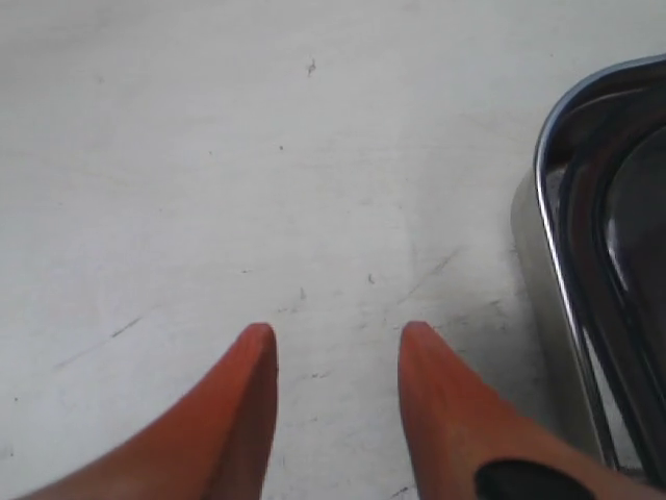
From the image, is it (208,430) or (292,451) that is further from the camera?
(292,451)

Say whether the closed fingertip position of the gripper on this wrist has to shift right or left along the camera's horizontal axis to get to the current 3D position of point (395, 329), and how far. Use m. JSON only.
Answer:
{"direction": "right", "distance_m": 0.024}

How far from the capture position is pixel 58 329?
20.6cm

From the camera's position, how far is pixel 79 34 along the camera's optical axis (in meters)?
0.231

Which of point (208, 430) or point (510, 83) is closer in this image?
point (208, 430)

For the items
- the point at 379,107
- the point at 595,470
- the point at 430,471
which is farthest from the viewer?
the point at 379,107

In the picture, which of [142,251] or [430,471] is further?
[142,251]

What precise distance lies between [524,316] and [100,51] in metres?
0.213

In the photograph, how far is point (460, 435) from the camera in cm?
7.4

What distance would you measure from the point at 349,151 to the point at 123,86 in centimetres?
10.3

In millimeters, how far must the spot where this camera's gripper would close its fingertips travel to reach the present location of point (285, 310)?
88

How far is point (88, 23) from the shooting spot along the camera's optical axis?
0.762 feet

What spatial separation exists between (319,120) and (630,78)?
0.376 ft

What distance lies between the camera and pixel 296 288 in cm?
20.7

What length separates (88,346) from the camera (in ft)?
0.670

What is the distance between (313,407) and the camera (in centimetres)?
19.8

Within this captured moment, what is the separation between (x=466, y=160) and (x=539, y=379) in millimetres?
91

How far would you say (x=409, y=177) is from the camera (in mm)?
215

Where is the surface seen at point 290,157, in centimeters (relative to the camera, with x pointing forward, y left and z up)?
(21.8, 1.7, 2.9)

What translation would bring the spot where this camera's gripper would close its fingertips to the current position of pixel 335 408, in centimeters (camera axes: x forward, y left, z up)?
(7.8, 0.0, -3.8)

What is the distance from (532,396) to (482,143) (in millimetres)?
103

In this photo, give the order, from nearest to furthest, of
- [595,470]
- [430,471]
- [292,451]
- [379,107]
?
[595,470] → [430,471] → [292,451] → [379,107]

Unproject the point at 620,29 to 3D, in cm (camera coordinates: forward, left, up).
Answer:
(22.5, -12.6, 8.6)

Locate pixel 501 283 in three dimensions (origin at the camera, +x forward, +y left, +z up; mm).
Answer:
(205, -68, -23)

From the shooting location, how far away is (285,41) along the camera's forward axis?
22.8cm

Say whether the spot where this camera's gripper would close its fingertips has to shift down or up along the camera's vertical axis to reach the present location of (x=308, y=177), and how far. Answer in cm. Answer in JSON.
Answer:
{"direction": "up", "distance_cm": 5.3}

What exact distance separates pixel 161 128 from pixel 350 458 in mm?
155
